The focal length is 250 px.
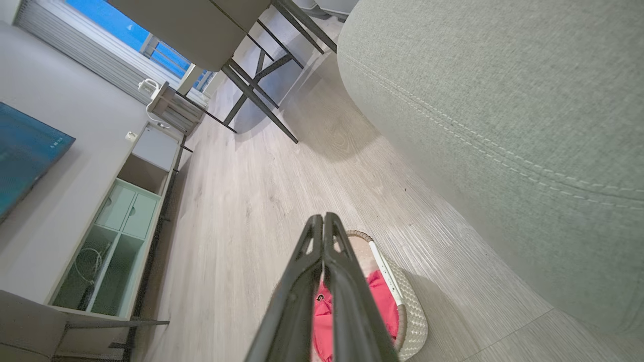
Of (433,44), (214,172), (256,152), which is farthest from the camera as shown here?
(214,172)

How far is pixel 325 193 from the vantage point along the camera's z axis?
2.611 feet

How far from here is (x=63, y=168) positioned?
1810 millimetres

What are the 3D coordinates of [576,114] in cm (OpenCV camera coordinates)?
(15.7, -3.9, 14.6)

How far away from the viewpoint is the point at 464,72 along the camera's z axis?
21.3cm

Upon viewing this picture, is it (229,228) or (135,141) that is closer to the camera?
(229,228)

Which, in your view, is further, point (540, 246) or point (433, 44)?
point (433, 44)

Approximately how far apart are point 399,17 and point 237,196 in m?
1.15

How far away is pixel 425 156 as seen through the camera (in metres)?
0.28

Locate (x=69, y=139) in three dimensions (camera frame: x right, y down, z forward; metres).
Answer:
(-2.075, -0.321, 1.961)

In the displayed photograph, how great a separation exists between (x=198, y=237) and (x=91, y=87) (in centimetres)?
251.3

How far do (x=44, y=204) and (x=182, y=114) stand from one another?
1487 mm

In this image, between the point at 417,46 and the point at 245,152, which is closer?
the point at 417,46

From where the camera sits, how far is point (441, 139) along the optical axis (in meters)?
0.24

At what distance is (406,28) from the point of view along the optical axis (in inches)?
11.21

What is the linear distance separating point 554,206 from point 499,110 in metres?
0.08

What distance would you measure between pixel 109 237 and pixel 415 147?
1.83 meters

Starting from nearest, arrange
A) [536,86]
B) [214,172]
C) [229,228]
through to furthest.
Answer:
[536,86], [229,228], [214,172]

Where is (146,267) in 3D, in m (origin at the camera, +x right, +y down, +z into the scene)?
(-1.259, 0.642, 1.749)

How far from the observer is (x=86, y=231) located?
1370 mm

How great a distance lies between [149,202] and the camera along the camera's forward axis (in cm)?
173.0

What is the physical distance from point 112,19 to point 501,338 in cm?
386.5

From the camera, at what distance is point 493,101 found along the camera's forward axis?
0.620 ft
